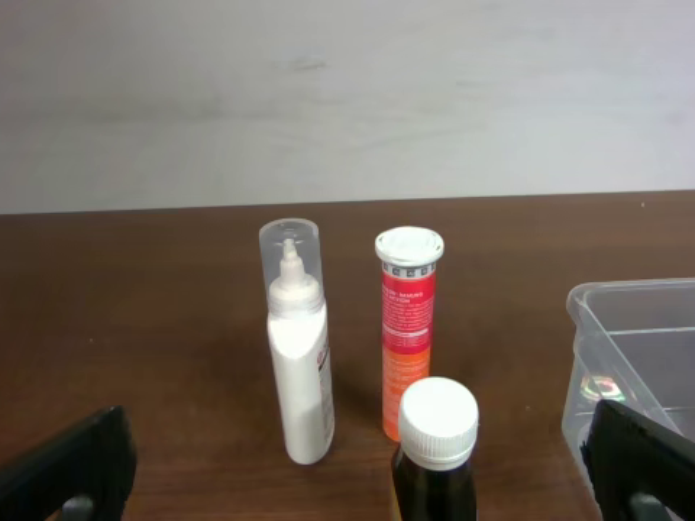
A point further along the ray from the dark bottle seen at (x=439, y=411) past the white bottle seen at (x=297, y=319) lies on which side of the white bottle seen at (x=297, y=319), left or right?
Left.
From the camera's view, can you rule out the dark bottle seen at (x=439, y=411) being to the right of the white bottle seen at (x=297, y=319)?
No.
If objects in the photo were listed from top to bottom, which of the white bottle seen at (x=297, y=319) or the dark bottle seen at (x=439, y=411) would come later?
The dark bottle.
